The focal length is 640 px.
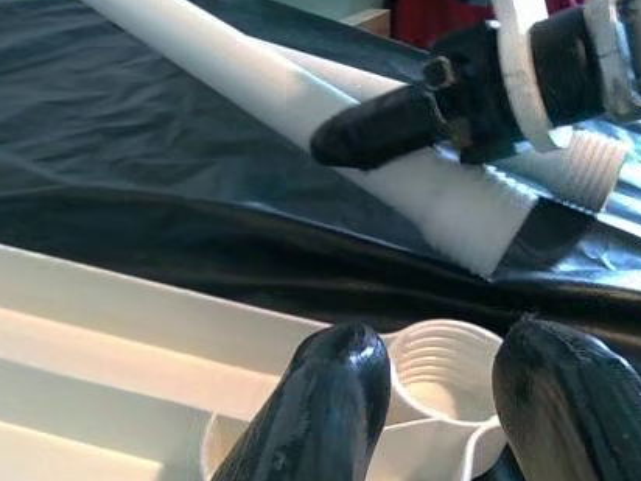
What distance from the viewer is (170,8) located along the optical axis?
345 mm

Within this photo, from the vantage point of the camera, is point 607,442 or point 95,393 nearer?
point 607,442

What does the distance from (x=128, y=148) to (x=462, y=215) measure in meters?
0.23

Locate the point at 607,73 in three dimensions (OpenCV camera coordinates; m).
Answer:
(0.118, -0.068, 0.251)

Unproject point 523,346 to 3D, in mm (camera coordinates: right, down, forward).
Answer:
(28, 15, 84)

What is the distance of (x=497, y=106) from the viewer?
0.27 metres

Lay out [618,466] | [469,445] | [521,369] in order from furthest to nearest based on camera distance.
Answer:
1. [469,445]
2. [521,369]
3. [618,466]

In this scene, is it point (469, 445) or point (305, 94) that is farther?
point (305, 94)

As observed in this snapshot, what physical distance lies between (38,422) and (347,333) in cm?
20.9

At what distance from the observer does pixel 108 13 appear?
0.36 m

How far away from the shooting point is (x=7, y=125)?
0.45 m

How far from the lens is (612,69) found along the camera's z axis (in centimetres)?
24.9

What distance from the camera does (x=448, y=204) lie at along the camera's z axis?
1.004 feet

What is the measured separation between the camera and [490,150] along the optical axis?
28.7 cm

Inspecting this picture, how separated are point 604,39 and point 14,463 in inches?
11.12

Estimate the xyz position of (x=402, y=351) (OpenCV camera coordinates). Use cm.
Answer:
(3.5, 4.7, 26.3)

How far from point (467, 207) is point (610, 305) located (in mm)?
111

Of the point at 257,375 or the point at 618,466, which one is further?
the point at 257,375

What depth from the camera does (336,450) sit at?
6.5 cm

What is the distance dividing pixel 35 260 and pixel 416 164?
0.17 m

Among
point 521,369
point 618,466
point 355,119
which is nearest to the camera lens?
point 618,466

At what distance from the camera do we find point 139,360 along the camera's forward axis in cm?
25.7

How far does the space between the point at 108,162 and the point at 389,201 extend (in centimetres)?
19.0
